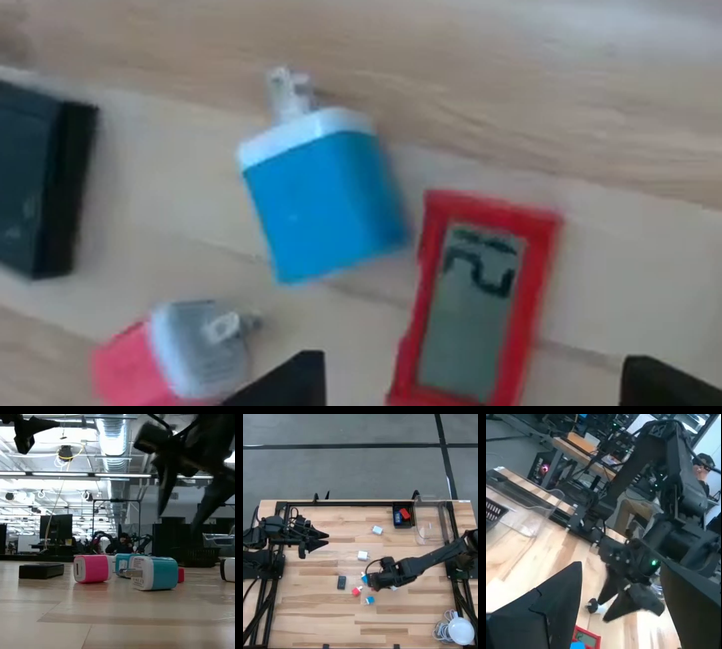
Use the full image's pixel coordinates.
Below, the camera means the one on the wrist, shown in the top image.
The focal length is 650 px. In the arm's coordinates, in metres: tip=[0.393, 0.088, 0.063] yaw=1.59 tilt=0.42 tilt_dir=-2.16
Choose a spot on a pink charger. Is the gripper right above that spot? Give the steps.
Pink charger: pixel (166, 357)
Where the gripper would land: (540, 315)
Error right in the image ≈ -0.102 m
Error up in the image ≈ -0.016 m
Image right, in the arm's axes = (cos(yaw), sin(yaw)) = (cos(1.59), sin(1.59)) = (-0.019, 1.000)
Image up, in the arm's axes = (-sin(yaw), cos(yaw)) = (-1.000, -0.019)
Move = error right × image right + error up × image up = -0.102 × (-0.019, 1.000) + (-0.016) × (-1.000, -0.019) = (0.018, -0.102) m
New position = tip + move = (0.393, 0.088) + (0.018, -0.102) = (0.411, -0.014) m
Length of the move = √(0.018² + (-0.102)²) = 0.104 m
Lined up (within 0.02 m)? 0.104 ≥ 0.02, so no
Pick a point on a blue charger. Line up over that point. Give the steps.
Blue charger: pixel (316, 203)
Where the gripper would land: (540, 315)
Error right in the image ≈ -0.053 m
Error up in the image ≈ 0.028 m
Image right, in the arm's axes = (cos(yaw), sin(yaw)) = (cos(1.59), sin(1.59)) = (-0.019, 1.000)
Image up, in the arm's axes = (-sin(yaw), cos(yaw)) = (-1.000, -0.019)
Move = error right × image right + error up × image up = -0.053 × (-0.019, 1.000) + 0.028 × (-1.000, -0.019) = (-0.027, -0.054) m
New position = tip + move = (0.393, 0.088) + (-0.027, -0.054) = (0.366, 0.034) m
Length of the move = √((-0.027)² + (-0.054)²) = 0.060 m
Lined up before moving (within 0.02 m)? 0.060 ≥ 0.02, so no
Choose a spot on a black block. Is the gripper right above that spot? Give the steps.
Black block: pixel (31, 177)
Where the gripper would land: (540, 315)
Error right in the image ≈ -0.168 m
Error up in the image ≈ 0.035 m
Image right, in the arm's axes = (cos(yaw), sin(yaw)) = (cos(1.59), sin(1.59)) = (-0.019, 1.000)
Image up, in the arm's axes = (-sin(yaw), cos(yaw)) = (-1.000, -0.019)
Move = error right × image right + error up × image up = -0.168 × (-0.019, 1.000) + 0.035 × (-1.000, -0.019) = (-0.032, -0.169) m
New position = tip + move = (0.393, 0.088) + (-0.032, -0.169) = (0.361, -0.081) m
Length of the move = √((-0.032)² + (-0.169)²) = 0.172 m
Lined up (within 0.02 m)? 0.172 ≥ 0.02, so no
